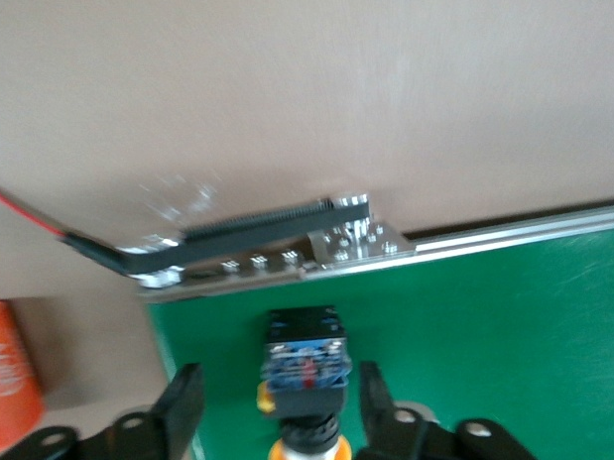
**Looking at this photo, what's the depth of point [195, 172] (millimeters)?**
It's about 230 millimeters away.

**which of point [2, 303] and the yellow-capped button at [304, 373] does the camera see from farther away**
I think point [2, 303].

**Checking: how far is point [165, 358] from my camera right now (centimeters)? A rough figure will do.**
I'd estimate 19 centimeters.

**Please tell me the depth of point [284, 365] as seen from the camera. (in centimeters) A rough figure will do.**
Somewhere near 16 centimeters.

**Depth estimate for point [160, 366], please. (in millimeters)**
I'd estimate 264 millimeters.

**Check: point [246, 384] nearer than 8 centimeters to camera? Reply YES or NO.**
NO

